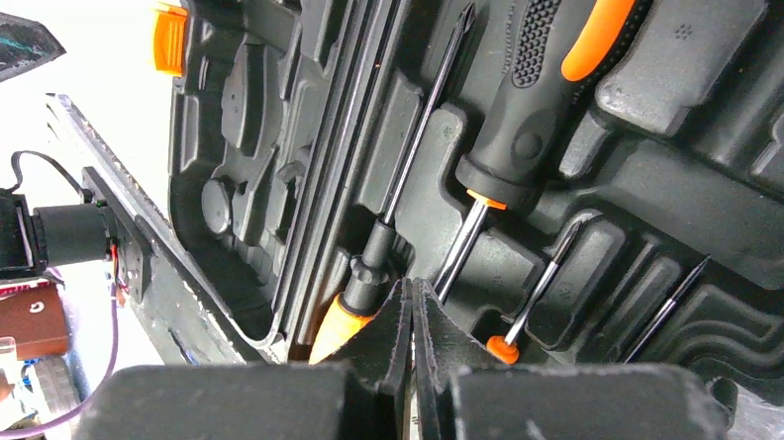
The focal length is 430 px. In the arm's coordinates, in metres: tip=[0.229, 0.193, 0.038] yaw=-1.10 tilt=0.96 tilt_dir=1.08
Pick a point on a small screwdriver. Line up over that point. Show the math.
Small screwdriver: pixel (668, 306)
Spot straight below the gripper: (430, 282)
Gap right in the picture ≈ 0.077 m
Gap up in the picture ≈ 0.005 m (measured parallel to the ground, though from here the point appears below the landing spot)
Picture right, in the arm's axes = (cos(yaw), sin(yaw)) = (cos(-1.10), sin(-1.10)) = (0.454, -0.891)
Picture up, in the arm's axes = (-sin(yaw), cos(yaw)) = (0.891, 0.454)
Move = gap right × picture right + gap up × picture up = 0.077 × (0.454, -0.891) + 0.005 × (0.891, 0.454) = (0.039, -0.066) m
Target = tip + move = (0.229, 0.193) + (0.039, -0.066) = (0.268, 0.127) m
Length of the move = √(0.039² + (-0.066)²) = 0.077 m
Already lined up (within 0.02 m)? 0.077 ≥ 0.02, so no
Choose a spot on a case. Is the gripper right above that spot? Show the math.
Case: pixel (695, 152)
Spot straight below the gripper: (430, 282)
Gap right in the picture ≈ 0.079 m
Gap up in the picture ≈ 0.044 m
Picture right, in the arm's axes = (cos(yaw), sin(yaw)) = (cos(-1.10), sin(-1.10)) = (0.454, -0.891)
Picture up, in the arm's axes = (-sin(yaw), cos(yaw)) = (0.891, 0.454)
Move = gap right × picture right + gap up × picture up = 0.079 × (0.454, -0.891) + 0.044 × (0.891, 0.454) = (0.075, -0.050) m
Target = tip + move = (0.229, 0.193) + (0.075, -0.050) = (0.304, 0.143) m
Length of the move = √(0.075² + (-0.050)²) = 0.090 m
Lined up (within 0.02 m)? 0.090 ≥ 0.02, so no
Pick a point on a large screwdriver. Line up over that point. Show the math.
Large screwdriver: pixel (572, 37)
Spot straight below the gripper: (430, 282)
Gap right in the picture ≈ 0.052 m
Gap up in the picture ≈ 0.073 m
Picture right, in the arm's axes = (cos(yaw), sin(yaw)) = (cos(-1.10), sin(-1.10)) = (0.454, -0.891)
Picture up, in the arm's axes = (-sin(yaw), cos(yaw)) = (0.891, 0.454)
Move = gap right × picture right + gap up × picture up = 0.052 × (0.454, -0.891) + 0.073 × (0.891, 0.454) = (0.089, -0.013) m
Target = tip + move = (0.229, 0.193) + (0.089, -0.013) = (0.318, 0.180) m
Length of the move = √(0.089² + (-0.013)²) = 0.090 m
Already lined up (within 0.02 m)? 0.090 ≥ 0.02, so no
